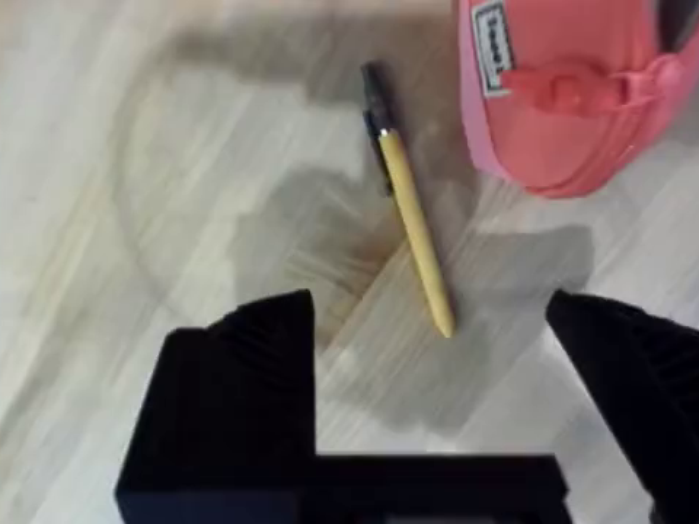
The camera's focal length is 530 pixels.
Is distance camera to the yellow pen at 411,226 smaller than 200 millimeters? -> no
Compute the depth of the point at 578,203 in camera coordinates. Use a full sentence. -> Relative to the camera, the point at 578,203 sits at a depth of 277 millimeters.
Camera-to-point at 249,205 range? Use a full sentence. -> The estimated depth of the point at 249,205 from the camera is 276 millimeters.
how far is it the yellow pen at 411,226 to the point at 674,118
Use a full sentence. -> The estimated distance from the point at 674,118 to the yellow pen at 411,226 is 136 millimeters.
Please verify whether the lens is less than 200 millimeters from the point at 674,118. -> no
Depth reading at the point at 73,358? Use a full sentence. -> The camera sees the point at 73,358 at a depth of 296 millimeters.
